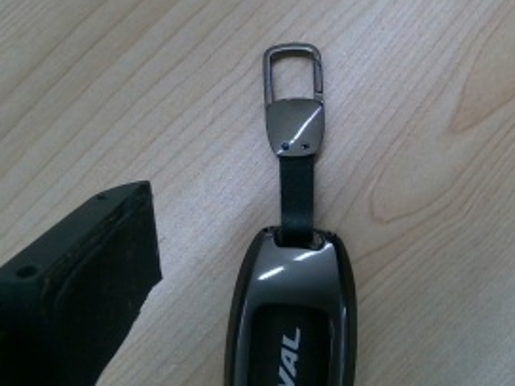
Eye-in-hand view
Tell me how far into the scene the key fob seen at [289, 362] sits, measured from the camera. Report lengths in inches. 5.2 inches
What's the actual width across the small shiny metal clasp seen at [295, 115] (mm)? 21 millimetres
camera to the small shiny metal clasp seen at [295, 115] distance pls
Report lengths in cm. 14.3 centimetres
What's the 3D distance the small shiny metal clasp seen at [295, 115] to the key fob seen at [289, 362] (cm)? 8.1 centimetres
